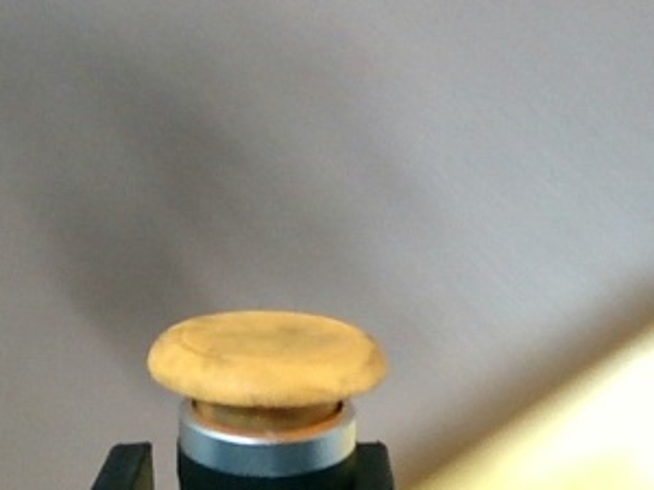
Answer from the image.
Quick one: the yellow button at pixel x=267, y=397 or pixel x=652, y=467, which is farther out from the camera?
Pixel x=652, y=467.
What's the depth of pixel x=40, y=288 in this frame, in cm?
28.3 centimeters.
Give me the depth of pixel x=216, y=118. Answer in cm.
27.3 centimeters.
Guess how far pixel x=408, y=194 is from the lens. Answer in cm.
27.3 centimeters.
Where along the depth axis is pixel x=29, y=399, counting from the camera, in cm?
28.8 centimeters.
